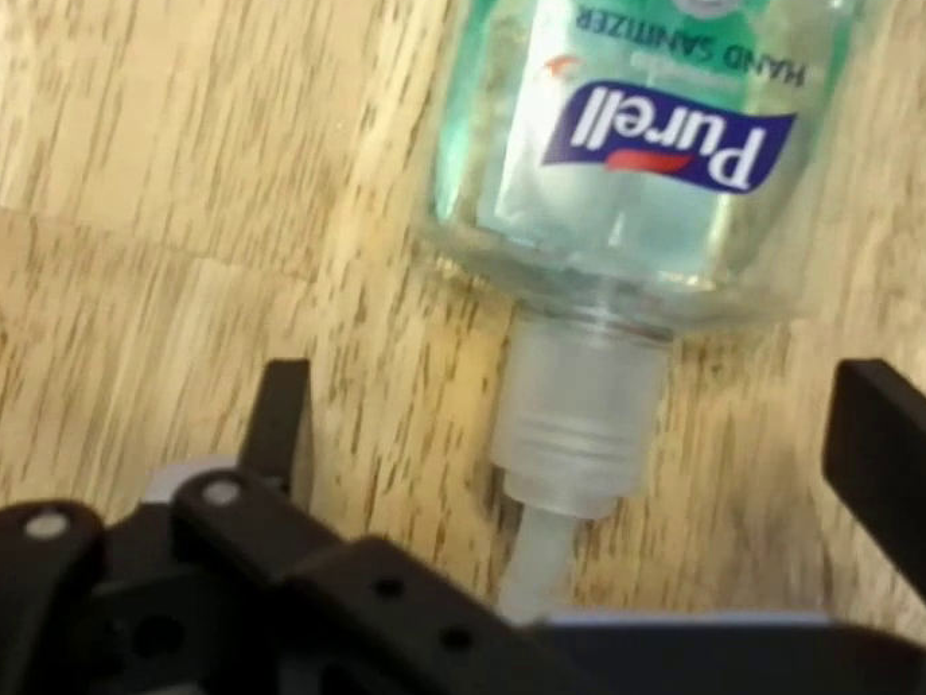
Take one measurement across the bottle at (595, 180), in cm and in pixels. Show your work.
Real span ≈ 6.2 cm
Edges: (435, 151), (805, 220)
Span in the image = √((805 - 435)² + (220 - 151)²) = 376 px
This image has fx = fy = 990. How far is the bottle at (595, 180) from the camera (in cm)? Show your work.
Depth = focal length × real span / span in the image = 990 × 6.2 / 376 = 16.3 cm
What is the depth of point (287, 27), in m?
0.188
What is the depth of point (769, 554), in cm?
20.0
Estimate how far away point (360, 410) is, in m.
0.190
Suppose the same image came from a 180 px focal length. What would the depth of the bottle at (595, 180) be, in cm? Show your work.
Depth = focal length × real span / span in the image = 180 × 6.2 / 376 = 3.0 cm
